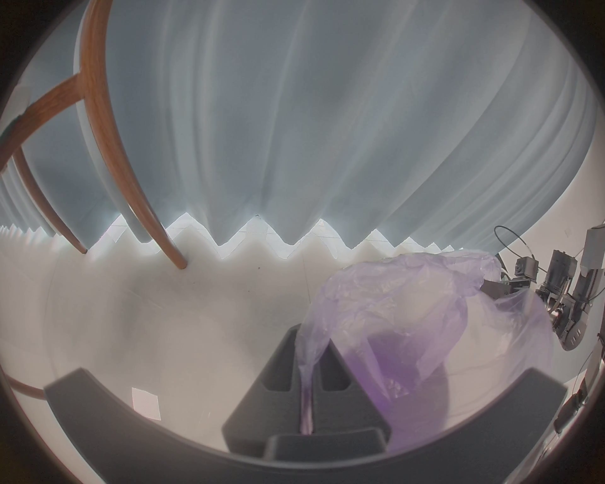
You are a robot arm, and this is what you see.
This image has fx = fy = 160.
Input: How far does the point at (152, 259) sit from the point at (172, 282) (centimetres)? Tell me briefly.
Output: Straight-line distance, the point at (172, 282) to the point at (152, 259): 9.0 centimetres.
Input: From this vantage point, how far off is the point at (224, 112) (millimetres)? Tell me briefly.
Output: The z-distance from the camera to the point at (224, 112) is 162 millimetres.
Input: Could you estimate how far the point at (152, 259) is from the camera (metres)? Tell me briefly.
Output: From where the picture was taken, the point at (152, 259) is about 0.321 metres away.
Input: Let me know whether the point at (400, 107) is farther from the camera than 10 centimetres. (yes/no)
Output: Yes.
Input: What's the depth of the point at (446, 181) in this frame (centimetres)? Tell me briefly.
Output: From the viewpoint of this photo, the point at (446, 181) is 34.6 centimetres away.
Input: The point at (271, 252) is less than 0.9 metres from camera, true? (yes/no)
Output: Yes.
